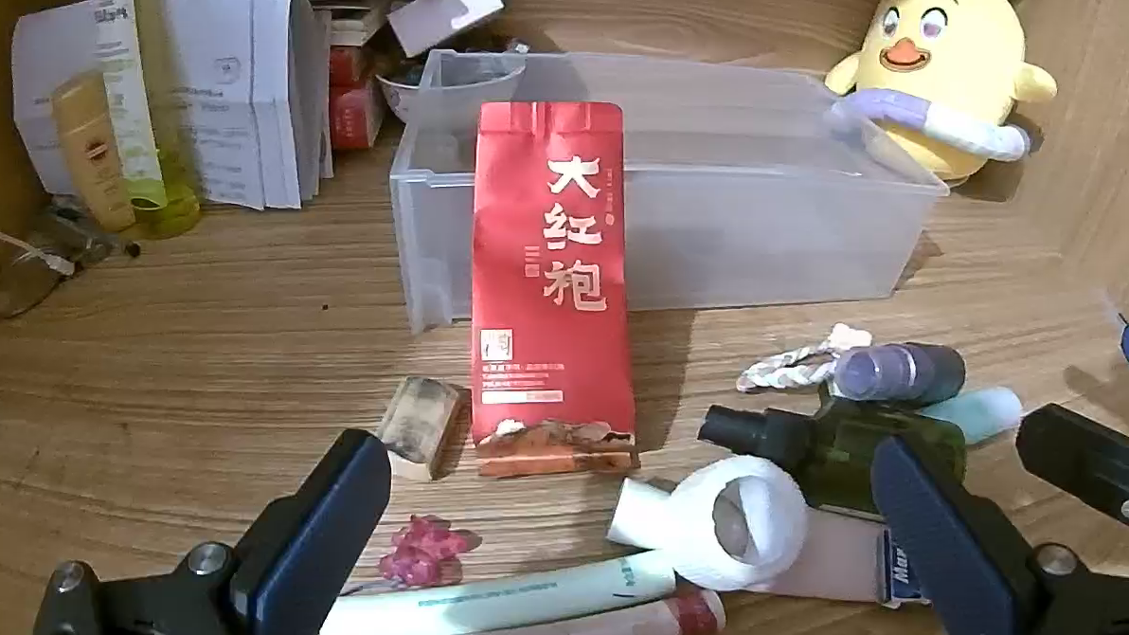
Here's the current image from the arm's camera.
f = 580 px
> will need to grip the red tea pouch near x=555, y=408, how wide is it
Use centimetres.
around 5.3 cm
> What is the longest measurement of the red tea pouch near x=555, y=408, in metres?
around 0.133 m
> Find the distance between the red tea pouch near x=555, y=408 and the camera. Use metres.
around 0.186 m
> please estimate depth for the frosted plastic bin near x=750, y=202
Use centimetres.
around 24.2 cm
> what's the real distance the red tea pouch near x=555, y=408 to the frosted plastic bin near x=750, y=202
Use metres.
around 0.119 m
